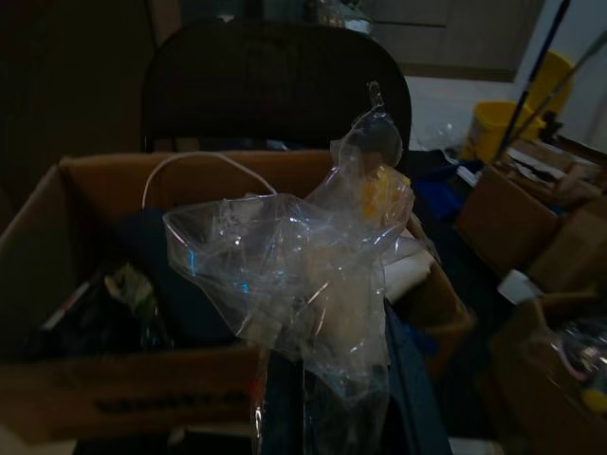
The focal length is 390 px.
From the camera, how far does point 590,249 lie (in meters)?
0.86

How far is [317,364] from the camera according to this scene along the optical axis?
0.07 m

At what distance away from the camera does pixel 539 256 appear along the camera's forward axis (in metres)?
0.96

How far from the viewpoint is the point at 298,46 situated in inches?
21.93

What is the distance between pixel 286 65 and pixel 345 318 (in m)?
0.55

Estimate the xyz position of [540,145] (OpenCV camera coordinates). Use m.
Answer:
(0.620, -0.202, 1.010)

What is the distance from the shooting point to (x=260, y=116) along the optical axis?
58.5 cm

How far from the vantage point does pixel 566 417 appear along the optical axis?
0.56 metres

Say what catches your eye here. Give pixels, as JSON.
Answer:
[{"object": "crumpled clear plastic wrapper", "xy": [303, 266]}]

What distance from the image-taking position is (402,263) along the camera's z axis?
409 mm

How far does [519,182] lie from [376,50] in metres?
0.67

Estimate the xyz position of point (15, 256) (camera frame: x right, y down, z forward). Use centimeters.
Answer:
(-30.4, 3.6, 40.4)

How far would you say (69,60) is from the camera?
0.79 metres

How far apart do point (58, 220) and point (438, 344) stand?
47.1 centimetres

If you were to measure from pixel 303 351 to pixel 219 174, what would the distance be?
0.51 metres

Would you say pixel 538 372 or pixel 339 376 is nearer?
pixel 339 376

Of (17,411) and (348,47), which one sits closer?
(17,411)

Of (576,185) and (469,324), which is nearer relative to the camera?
(469,324)
